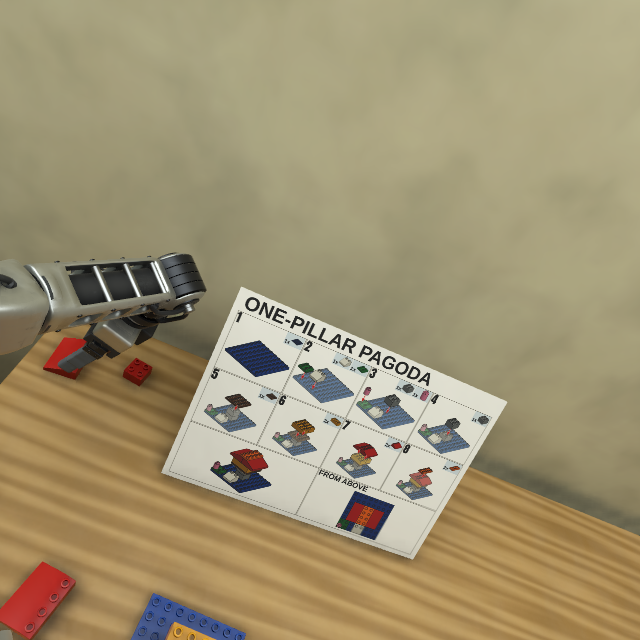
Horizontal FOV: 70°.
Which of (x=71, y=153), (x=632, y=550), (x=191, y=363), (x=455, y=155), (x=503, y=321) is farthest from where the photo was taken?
(x=632, y=550)

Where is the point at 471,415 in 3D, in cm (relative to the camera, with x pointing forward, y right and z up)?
(67.4, 22.3, -14.1)

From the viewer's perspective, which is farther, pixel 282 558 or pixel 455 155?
pixel 282 558

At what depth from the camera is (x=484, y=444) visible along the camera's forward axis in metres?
0.935

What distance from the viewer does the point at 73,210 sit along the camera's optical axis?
705 mm

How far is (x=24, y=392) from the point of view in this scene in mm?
661

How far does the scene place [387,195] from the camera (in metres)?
0.607

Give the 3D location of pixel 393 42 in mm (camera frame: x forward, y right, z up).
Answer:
(489, 79, 297)

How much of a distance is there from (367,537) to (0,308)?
59.8cm

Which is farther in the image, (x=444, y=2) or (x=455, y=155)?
(x=455, y=155)

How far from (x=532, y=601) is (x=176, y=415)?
68.0 cm

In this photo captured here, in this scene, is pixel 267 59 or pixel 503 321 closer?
pixel 267 59

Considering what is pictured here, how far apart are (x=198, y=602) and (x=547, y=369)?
0.633 metres

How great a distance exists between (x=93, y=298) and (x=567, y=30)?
1.792 feet

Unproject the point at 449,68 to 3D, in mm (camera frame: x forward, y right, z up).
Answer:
(497, 141, 274)

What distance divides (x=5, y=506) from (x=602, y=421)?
944 millimetres

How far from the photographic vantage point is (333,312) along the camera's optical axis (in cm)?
76.0

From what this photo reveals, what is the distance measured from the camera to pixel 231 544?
2.112 feet

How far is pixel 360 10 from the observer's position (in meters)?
0.475

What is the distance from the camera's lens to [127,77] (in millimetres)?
558

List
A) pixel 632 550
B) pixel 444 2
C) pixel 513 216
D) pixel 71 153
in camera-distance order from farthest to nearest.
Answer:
1. pixel 632 550
2. pixel 71 153
3. pixel 513 216
4. pixel 444 2

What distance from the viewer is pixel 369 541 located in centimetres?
72.0

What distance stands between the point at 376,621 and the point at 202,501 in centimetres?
30.4
